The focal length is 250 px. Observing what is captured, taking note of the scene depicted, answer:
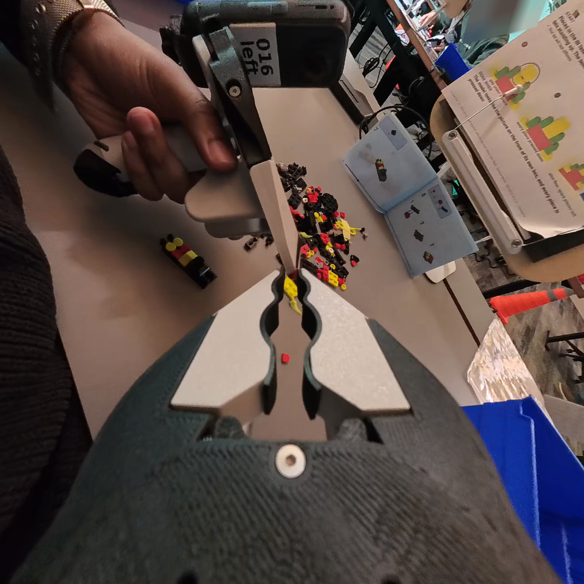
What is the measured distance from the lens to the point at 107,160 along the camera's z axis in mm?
164

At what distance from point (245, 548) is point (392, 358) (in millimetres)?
59

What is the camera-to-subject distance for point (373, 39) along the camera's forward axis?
2.710m

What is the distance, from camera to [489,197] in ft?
1.193

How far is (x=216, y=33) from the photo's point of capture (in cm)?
13.2

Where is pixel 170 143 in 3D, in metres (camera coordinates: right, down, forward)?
(-0.079, -0.097, 0.160)

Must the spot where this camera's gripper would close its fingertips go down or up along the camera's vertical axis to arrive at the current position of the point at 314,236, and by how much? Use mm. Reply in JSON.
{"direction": "up", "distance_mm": 60}

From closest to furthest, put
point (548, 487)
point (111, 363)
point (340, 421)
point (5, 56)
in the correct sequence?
point (340, 421) → point (111, 363) → point (5, 56) → point (548, 487)

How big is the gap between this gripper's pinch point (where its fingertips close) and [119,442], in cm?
11.5

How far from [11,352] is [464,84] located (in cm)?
58.2

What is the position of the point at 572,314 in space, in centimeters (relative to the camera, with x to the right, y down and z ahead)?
(567.0, 45.2, 495.1)

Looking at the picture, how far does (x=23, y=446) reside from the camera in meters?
0.116

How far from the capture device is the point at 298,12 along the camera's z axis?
0.156m

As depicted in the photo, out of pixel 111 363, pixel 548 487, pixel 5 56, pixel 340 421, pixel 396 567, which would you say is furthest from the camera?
pixel 548 487

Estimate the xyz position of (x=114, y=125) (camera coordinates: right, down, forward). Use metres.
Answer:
(-0.123, -0.115, 0.169)

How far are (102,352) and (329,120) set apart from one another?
53.3cm

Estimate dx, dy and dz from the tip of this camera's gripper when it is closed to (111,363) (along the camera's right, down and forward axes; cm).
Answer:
(-12.3, 6.3, 1.4)

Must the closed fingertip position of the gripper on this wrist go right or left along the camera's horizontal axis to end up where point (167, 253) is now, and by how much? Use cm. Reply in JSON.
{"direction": "left", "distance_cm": 10.7}

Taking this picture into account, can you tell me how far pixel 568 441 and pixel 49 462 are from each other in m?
3.987

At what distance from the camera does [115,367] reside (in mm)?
167

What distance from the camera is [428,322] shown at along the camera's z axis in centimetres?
41.9

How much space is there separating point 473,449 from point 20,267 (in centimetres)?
19.8

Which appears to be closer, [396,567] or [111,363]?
[396,567]

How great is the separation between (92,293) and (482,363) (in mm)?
607

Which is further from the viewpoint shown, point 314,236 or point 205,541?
point 314,236

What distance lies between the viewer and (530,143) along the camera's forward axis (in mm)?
347
